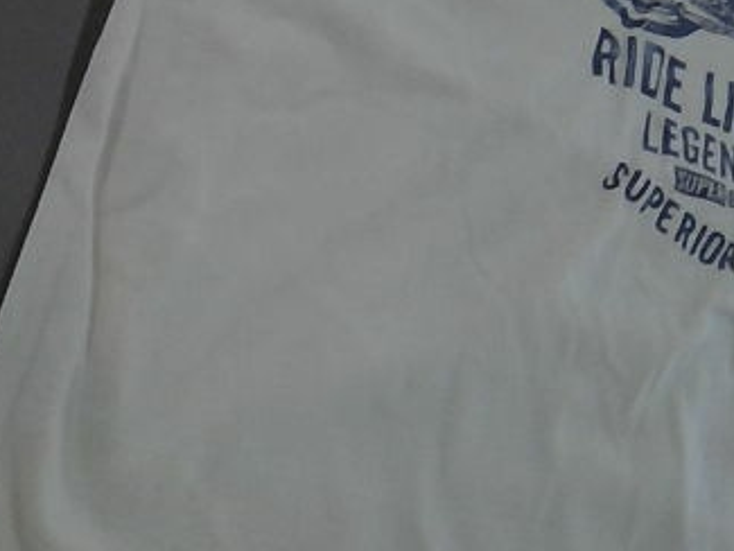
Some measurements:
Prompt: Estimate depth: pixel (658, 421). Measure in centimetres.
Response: Around 29.9 centimetres

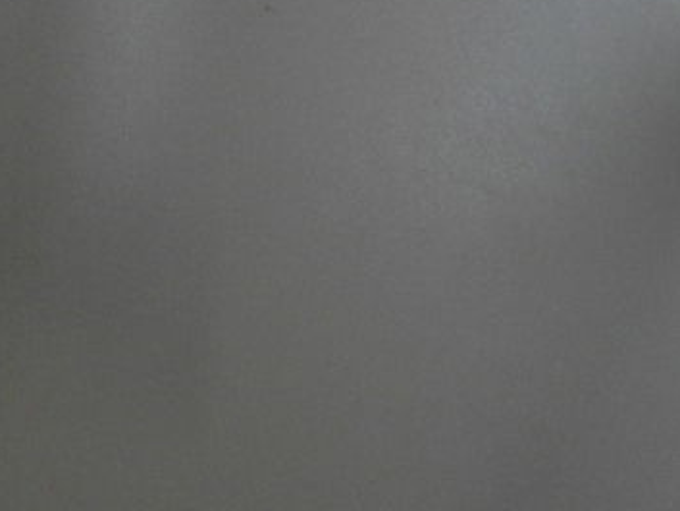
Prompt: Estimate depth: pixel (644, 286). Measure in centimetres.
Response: Around 34.1 centimetres

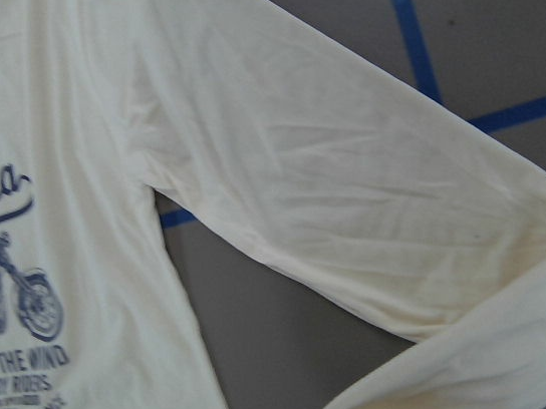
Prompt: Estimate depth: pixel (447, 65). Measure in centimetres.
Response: Around 27.9 centimetres

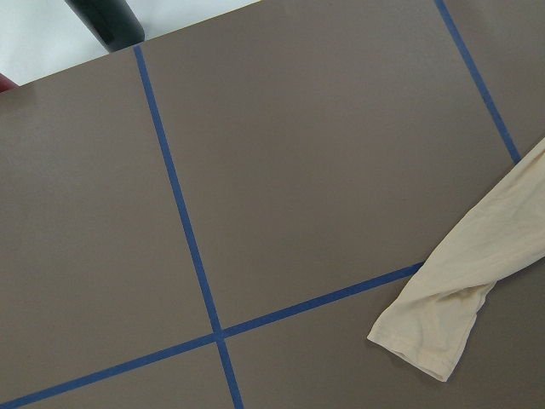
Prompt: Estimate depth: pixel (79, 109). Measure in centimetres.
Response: Around 52.6 centimetres

